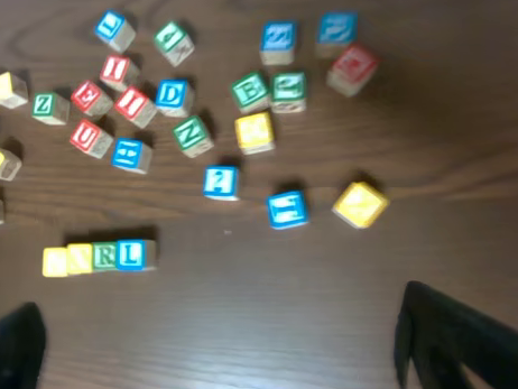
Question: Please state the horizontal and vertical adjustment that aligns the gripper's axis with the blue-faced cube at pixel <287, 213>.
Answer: Right by 6.9 centimetres, down by 8.8 centimetres.

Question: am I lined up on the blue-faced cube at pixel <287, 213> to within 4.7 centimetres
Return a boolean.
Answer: False

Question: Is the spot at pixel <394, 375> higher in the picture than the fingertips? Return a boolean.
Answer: False.

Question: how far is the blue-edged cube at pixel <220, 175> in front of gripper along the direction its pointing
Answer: 25.9 centimetres.

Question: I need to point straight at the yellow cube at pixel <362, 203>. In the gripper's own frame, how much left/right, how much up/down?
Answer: Right by 13.3 centimetres, down by 7.3 centimetres.

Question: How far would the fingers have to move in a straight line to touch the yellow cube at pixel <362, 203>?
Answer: 26.4 centimetres.

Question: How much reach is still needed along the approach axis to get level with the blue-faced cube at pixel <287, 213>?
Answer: 22.5 centimetres.

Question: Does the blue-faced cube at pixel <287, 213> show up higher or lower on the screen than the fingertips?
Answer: Higher.

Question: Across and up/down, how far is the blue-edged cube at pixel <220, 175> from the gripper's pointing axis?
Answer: Right by 0.8 centimetres, down by 6.4 centimetres.

